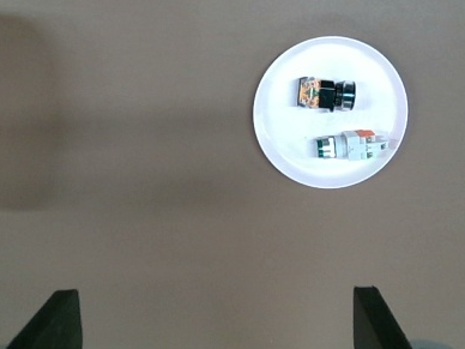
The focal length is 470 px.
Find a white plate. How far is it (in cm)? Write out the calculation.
Location: (288, 128)
Opposite edges: (253, 112), (406, 112)
Span in pixels = 406 - 253 = 153 px
Actual span ~ 18.6 cm
Distance = focal length * actual span / span in pixels = 470 * 18.6 / 153 = 57.1 cm
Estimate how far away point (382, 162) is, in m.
0.566
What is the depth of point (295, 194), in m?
0.598
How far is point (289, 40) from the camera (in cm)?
56.5
